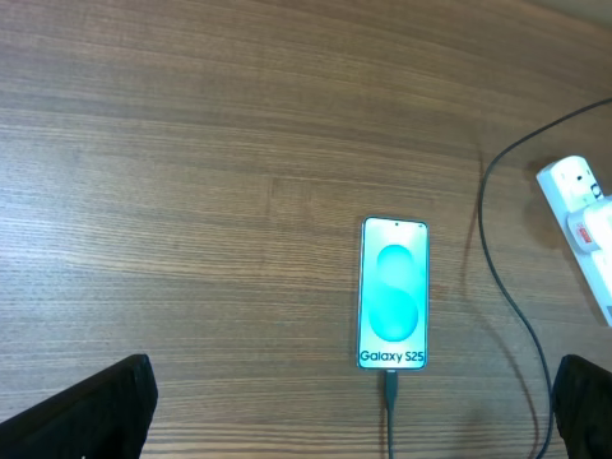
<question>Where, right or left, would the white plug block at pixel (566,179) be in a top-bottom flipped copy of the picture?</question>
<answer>right</answer>
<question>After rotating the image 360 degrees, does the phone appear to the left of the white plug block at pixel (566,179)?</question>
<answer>yes</answer>
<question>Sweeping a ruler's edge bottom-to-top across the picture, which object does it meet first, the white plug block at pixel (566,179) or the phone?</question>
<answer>the phone</answer>
